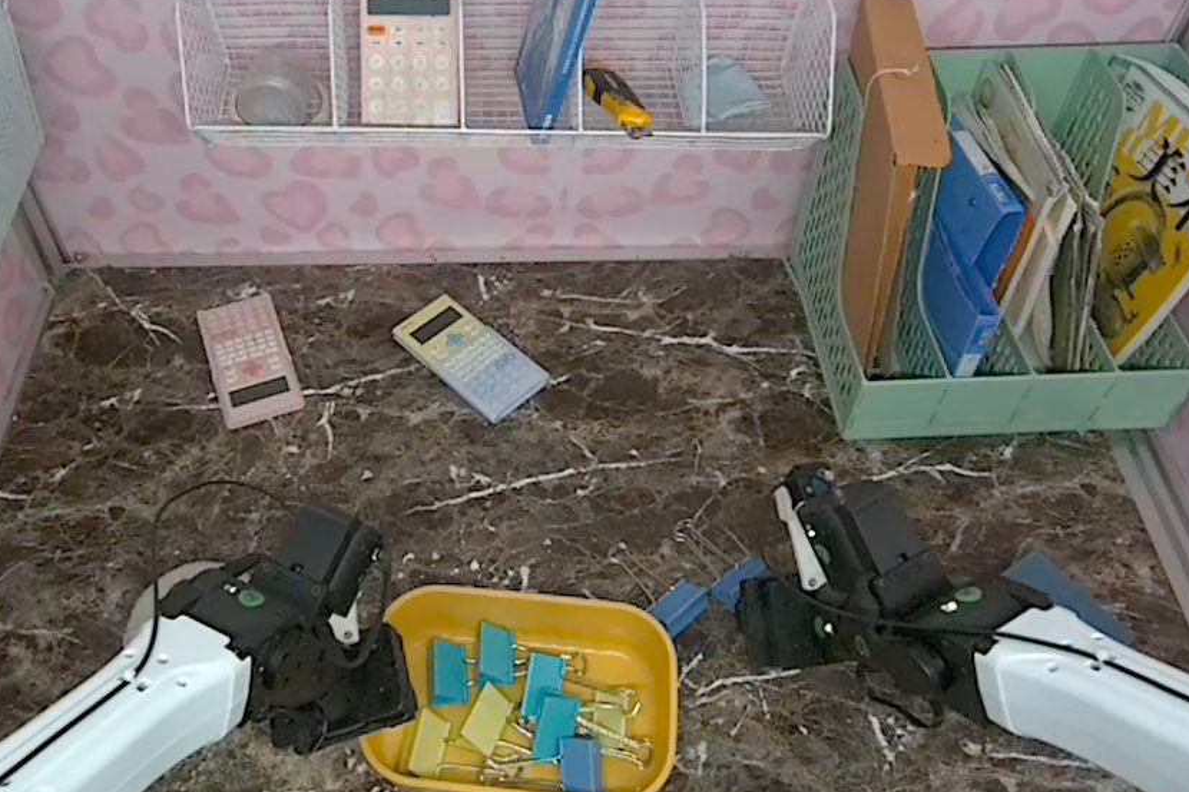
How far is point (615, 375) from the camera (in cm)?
112.7
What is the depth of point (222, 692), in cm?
57.2
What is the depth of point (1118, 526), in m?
1.005
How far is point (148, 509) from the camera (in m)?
1.033
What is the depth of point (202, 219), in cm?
123.2
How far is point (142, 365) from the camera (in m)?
1.145
